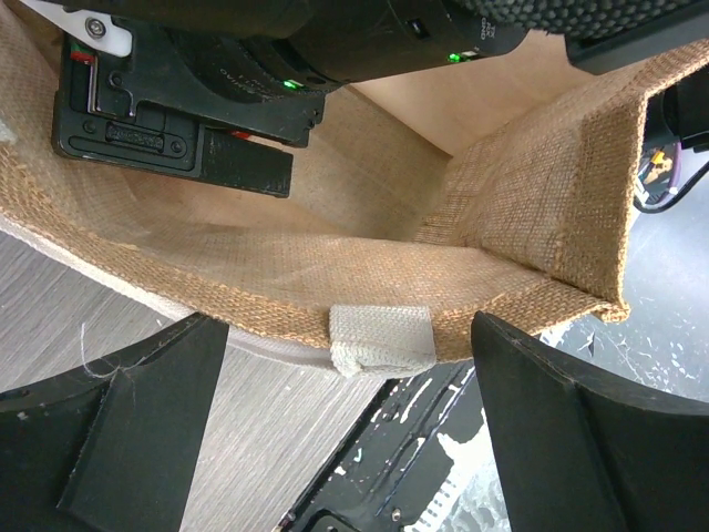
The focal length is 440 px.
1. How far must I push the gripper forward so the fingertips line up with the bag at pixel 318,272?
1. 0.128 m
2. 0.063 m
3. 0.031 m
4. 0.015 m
3
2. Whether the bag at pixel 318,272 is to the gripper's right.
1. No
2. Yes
1
